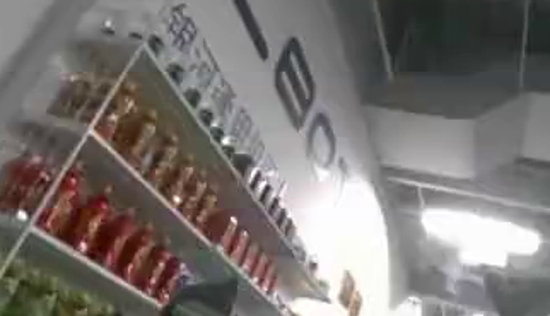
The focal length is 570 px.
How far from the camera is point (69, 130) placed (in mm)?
1663

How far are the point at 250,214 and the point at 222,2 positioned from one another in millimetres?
1040

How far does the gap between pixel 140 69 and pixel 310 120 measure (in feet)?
7.267

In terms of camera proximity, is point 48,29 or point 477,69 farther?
point 477,69

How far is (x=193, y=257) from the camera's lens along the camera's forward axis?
8.410 feet

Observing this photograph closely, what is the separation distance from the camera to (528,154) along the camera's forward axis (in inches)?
195.36

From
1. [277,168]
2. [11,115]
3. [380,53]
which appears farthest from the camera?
[380,53]

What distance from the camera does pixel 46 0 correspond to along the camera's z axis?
1868 mm

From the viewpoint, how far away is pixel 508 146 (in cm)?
485.9

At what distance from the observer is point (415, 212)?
655.0 cm

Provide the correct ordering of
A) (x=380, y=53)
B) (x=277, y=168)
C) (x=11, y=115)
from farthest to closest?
(x=380, y=53) > (x=277, y=168) > (x=11, y=115)

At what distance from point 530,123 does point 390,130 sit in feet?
3.960

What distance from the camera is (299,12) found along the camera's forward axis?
3.490 meters

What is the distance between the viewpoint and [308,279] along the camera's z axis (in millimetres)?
3795

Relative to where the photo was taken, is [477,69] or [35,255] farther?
[477,69]

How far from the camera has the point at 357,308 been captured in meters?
5.751

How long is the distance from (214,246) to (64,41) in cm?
105.2

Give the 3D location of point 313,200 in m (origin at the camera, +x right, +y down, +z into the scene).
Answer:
(0.299, 0.319, 4.252)

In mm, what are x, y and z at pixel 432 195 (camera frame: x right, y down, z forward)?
(1784, 422, 6218)

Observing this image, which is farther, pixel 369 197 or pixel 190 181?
pixel 369 197

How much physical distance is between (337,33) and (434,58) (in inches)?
46.78

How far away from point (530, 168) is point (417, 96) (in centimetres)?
152.7

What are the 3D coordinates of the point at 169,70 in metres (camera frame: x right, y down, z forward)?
(-0.341, -0.288, 1.922)
